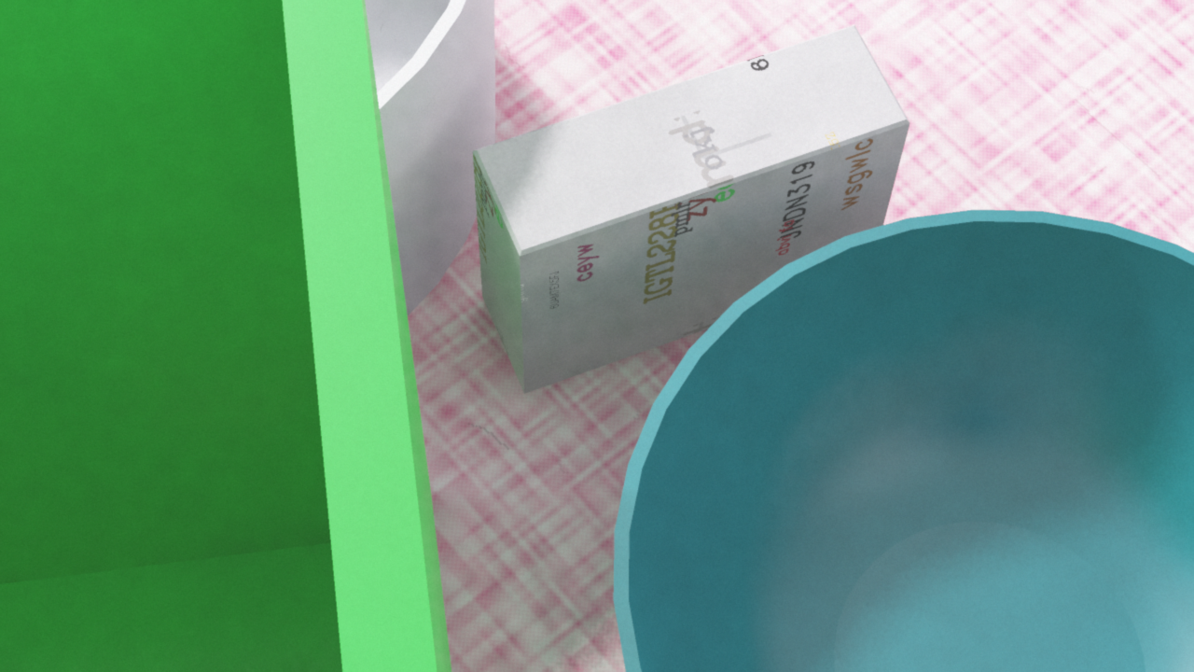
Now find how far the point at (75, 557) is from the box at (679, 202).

approx. 15.6 centimetres

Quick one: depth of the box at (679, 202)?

approx. 45.4 centimetres

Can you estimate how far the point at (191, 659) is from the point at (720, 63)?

approx. 20.6 centimetres

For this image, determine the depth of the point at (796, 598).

approx. 47.6 centimetres

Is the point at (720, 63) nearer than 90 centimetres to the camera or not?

yes

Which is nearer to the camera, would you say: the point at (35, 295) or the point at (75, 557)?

the point at (35, 295)

